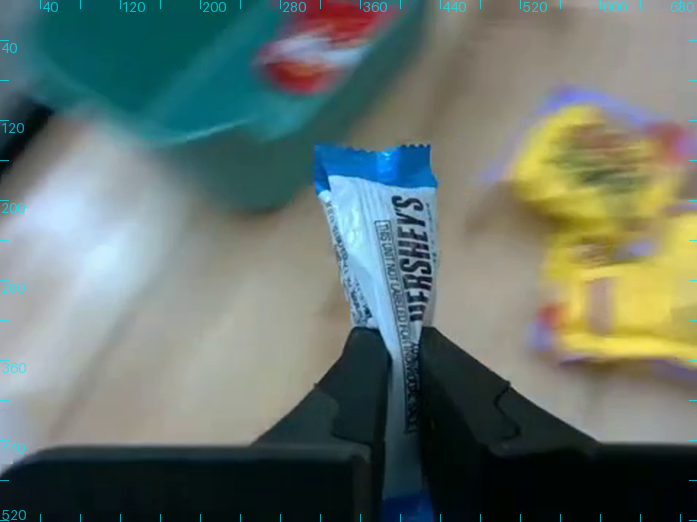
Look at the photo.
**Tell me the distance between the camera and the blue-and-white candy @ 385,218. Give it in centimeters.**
9.8 cm

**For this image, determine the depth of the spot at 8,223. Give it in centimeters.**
28.7 cm

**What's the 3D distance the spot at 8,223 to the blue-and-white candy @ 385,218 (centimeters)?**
28.7 cm

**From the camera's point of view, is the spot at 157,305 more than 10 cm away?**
yes

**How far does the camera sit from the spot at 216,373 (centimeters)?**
21.9 cm

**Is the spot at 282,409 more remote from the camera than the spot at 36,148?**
no

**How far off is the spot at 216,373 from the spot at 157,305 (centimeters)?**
5.2 cm

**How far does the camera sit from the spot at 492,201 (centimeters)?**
22.8 cm

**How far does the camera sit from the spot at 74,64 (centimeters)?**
23.7 cm

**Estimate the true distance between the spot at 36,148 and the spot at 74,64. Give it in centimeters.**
10.1 cm

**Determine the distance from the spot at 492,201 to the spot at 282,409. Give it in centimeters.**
13.9 cm

